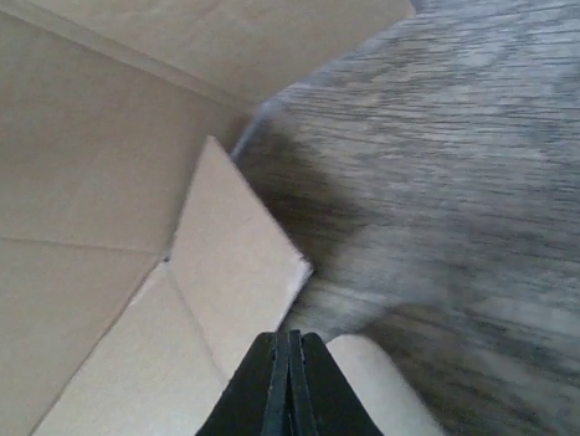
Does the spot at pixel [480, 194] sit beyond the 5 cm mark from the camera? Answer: Yes.
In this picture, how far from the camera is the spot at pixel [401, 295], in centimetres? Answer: 12.2 cm.
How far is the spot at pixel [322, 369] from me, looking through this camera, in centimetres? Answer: 7.7 cm.
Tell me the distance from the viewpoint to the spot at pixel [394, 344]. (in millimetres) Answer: 121 mm.
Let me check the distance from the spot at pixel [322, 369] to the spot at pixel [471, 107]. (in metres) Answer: 0.075 m.
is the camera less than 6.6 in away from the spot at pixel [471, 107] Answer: Yes.
